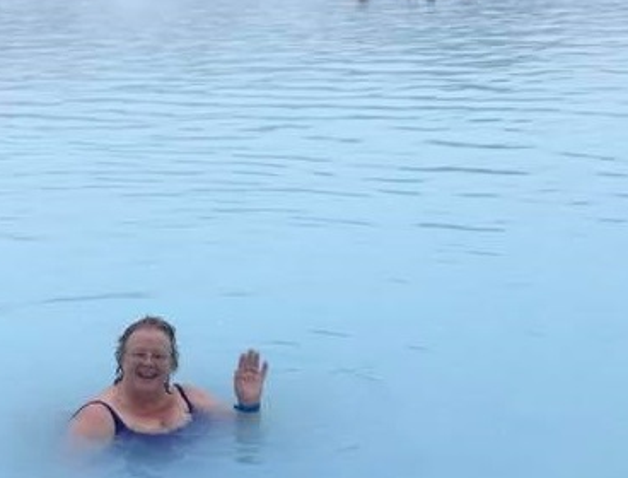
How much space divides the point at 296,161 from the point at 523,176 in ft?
6.69

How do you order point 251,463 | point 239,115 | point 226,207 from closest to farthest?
1. point 251,463
2. point 226,207
3. point 239,115

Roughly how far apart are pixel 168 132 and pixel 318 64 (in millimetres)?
4834

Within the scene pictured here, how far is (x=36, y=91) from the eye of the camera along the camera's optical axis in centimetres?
1591

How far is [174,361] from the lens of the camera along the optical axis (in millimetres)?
5460

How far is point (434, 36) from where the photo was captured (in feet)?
65.0

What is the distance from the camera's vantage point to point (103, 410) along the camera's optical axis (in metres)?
5.63

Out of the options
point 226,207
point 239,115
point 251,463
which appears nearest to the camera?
point 251,463

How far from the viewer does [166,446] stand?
5.66m

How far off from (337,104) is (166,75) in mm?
3592

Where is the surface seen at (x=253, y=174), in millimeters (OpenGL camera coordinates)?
(-488, 519, -10906)

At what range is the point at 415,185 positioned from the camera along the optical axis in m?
10.3

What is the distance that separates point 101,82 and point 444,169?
683 centimetres

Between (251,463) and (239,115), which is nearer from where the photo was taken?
(251,463)

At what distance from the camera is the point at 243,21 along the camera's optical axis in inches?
924

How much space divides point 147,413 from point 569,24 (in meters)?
16.3

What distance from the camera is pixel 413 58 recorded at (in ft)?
57.2

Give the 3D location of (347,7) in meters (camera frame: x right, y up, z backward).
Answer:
(0.63, 4.40, -25.37)

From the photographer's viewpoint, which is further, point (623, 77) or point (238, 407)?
point (623, 77)

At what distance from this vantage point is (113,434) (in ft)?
18.6

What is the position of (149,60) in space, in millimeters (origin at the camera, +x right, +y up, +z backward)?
(-2222, 2419, -18340)

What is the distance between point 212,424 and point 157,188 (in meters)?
4.97
